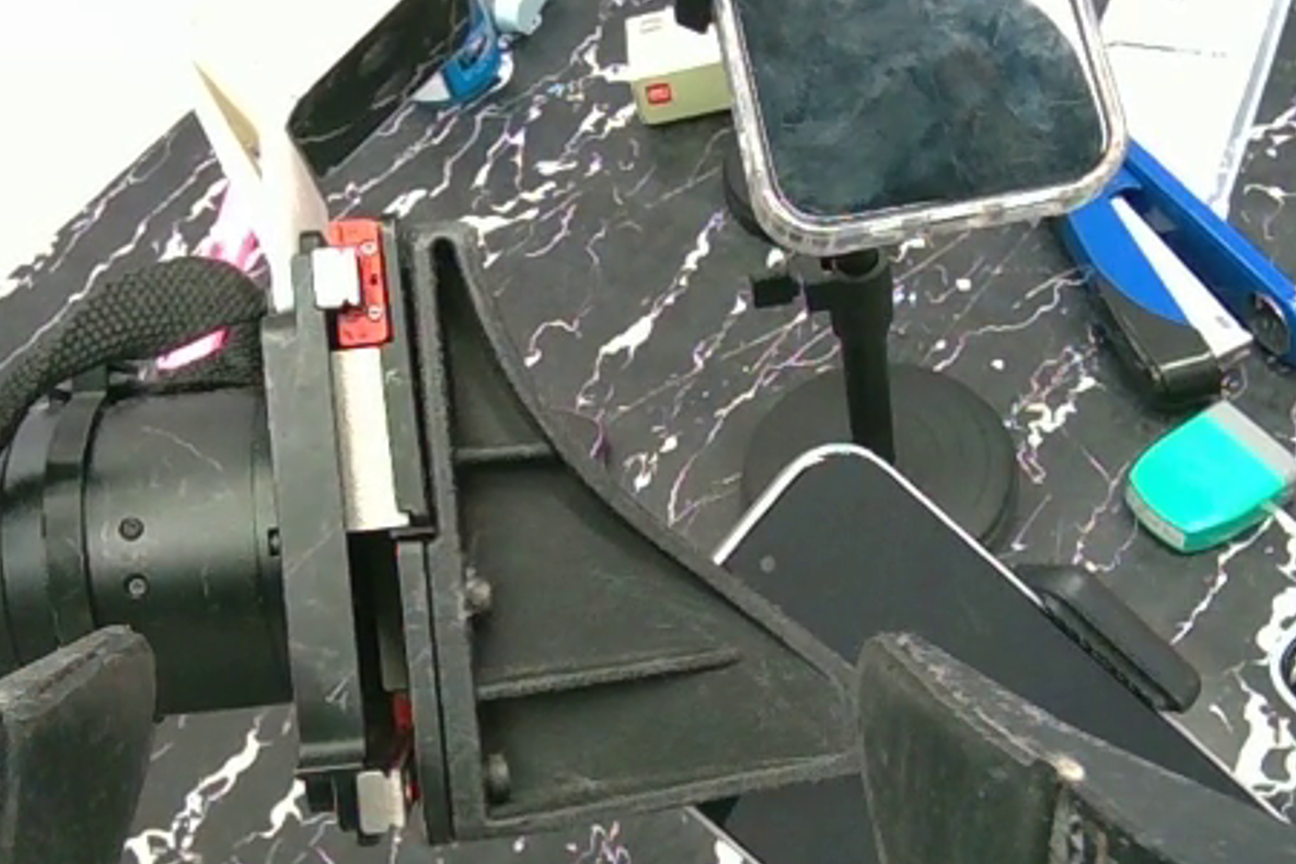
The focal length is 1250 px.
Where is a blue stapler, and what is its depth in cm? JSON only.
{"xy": [1185, 280], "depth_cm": 50.9}
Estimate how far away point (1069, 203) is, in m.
0.250
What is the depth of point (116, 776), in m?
0.137
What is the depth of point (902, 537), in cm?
23.3
